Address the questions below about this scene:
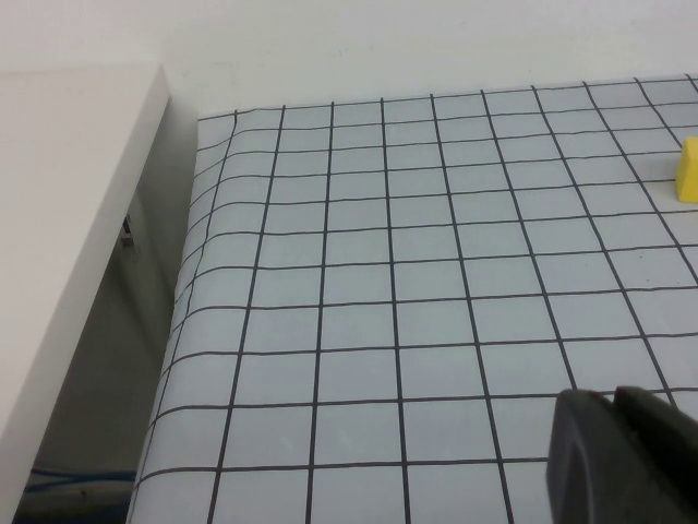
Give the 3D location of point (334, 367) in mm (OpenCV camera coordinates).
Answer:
(-11, 64, 427)

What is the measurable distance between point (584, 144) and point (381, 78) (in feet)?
0.715

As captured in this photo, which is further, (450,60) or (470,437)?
(450,60)

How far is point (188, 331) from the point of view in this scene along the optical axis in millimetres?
461

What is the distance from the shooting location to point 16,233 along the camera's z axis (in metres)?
0.475

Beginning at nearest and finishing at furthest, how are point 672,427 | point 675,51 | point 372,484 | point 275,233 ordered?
point 672,427, point 372,484, point 275,233, point 675,51

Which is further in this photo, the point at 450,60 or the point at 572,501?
the point at 450,60

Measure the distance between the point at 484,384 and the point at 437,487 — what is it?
78 millimetres

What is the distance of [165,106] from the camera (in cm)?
68.2

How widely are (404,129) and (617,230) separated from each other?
0.782 ft

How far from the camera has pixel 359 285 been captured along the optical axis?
486mm

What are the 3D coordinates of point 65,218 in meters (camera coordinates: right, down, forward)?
(-0.207, -0.036, 0.485)

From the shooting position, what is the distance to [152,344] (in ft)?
2.622

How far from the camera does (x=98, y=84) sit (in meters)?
0.660

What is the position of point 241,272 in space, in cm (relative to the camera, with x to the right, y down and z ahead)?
(-8.4, 0.3, 50.4)

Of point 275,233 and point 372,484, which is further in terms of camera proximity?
point 275,233

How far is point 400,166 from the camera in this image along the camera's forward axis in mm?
609

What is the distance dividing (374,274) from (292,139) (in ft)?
0.741

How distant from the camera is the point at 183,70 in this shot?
68.9 cm

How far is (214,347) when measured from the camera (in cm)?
44.6

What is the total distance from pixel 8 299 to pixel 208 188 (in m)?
0.224

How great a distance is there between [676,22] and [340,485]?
0.577m

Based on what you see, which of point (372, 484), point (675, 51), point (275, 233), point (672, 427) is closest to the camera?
point (672, 427)
